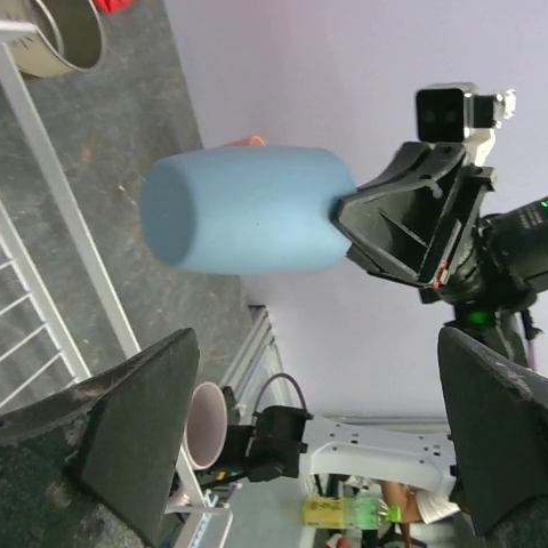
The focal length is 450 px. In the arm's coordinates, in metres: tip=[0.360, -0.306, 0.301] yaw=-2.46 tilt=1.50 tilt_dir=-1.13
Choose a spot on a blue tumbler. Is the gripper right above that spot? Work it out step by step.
Blue tumbler: at (227, 210)
Going straight down, the gripper lands: left of the picture
Gap right in the picture: about 0.018 m
Gap up in the picture: about 0.069 m
Picture right, in the arm's axes = (cos(yaw), sin(yaw)) = (cos(-2.46), sin(-2.46)) = (-0.777, -0.630)
Picture up, in the arm's axes = (-sin(yaw), cos(yaw)) = (0.630, -0.777)
Move = gap right * picture right + gap up * picture up = 0.018 * (-0.777, -0.630) + 0.069 * (0.630, -0.777) = (0.029, -0.065) m
Goal = tip + move = (0.360, -0.306) + (0.029, -0.065) = (0.389, -0.371) m
Length of the move = sqrt(0.029^2 + (-0.065)^2) = 0.071 m
Lined up (within 0.02 m)? 0.071 >= 0.02, so no
